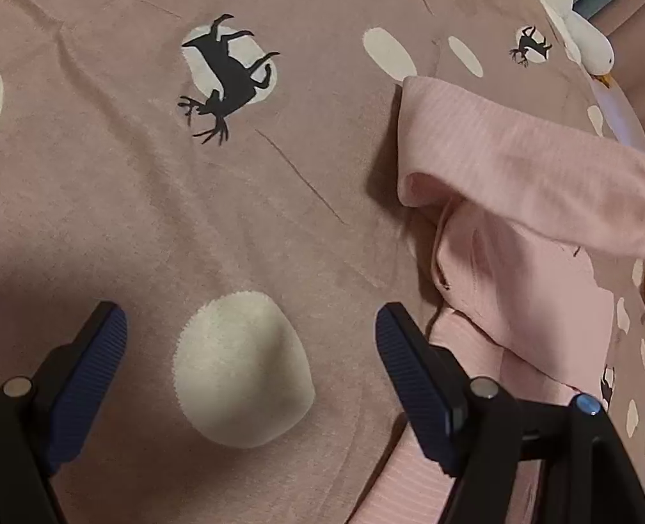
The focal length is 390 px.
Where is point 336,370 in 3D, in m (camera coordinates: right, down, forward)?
(0.009, 0.057, 0.201)

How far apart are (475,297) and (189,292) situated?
0.212 meters

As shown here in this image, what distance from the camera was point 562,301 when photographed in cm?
38.3

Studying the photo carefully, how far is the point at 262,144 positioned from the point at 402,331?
0.153 m

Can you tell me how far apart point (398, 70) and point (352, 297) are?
0.241m

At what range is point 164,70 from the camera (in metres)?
0.194

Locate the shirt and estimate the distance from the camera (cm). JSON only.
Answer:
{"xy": [530, 299], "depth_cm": 32.9}

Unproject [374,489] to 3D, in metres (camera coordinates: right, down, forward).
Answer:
(0.033, 0.125, 0.189)

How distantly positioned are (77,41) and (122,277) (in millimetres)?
144

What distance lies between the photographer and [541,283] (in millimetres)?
360

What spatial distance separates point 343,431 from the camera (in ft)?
0.631

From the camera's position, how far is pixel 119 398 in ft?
0.458

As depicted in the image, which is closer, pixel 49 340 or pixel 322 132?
pixel 49 340

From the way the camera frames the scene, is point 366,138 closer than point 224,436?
No

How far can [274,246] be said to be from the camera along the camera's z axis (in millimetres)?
202

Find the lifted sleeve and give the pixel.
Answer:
(523, 166)

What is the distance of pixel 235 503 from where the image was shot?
0.152 metres

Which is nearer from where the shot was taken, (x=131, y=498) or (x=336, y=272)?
(x=131, y=498)

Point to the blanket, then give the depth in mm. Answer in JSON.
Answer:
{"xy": [62, 185], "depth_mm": 147}

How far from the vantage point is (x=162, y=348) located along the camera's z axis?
0.156 metres
